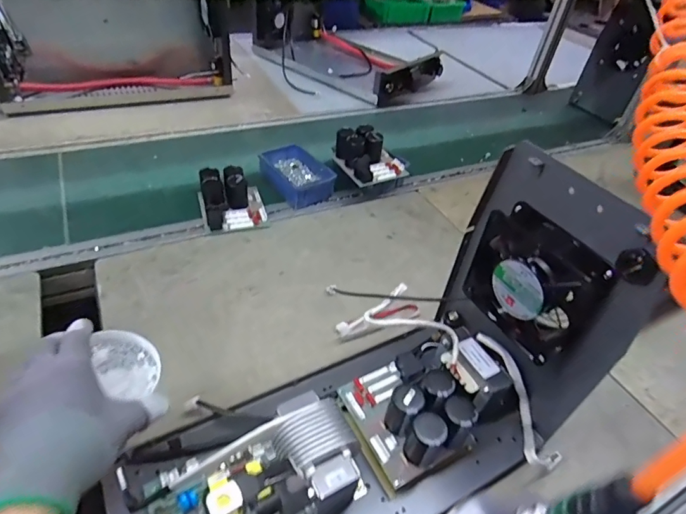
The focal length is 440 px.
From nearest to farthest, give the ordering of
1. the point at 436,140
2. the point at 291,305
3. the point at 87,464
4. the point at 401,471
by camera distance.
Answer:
the point at 87,464 → the point at 401,471 → the point at 291,305 → the point at 436,140

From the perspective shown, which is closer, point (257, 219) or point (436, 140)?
point (257, 219)

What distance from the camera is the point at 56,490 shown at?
25.5cm

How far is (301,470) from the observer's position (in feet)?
1.29

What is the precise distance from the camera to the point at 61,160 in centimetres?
84.9

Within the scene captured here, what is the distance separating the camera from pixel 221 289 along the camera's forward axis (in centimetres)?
64.3

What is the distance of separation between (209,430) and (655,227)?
450 millimetres

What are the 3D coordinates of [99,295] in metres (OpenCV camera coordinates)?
(-0.348, 0.055, 0.625)

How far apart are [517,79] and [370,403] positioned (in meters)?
2.05

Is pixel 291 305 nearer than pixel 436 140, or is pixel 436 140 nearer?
pixel 291 305

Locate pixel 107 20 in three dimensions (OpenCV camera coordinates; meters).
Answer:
(-0.581, -0.584, 1.077)

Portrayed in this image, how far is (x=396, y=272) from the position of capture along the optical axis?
0.73 m

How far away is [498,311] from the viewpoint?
18.80 inches

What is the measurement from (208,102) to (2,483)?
3.461 ft

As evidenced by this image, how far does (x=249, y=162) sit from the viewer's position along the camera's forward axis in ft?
2.99

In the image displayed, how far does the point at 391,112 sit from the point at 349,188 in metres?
0.47

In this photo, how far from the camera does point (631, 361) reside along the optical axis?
594 mm

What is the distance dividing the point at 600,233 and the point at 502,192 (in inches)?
4.24

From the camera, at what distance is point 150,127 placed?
1.09 metres

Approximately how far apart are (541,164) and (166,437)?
18.56 inches

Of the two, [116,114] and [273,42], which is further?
[273,42]

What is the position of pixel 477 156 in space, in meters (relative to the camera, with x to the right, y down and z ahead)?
(0.320, -0.239, 1.042)

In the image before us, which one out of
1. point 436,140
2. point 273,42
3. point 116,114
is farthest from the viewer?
point 273,42
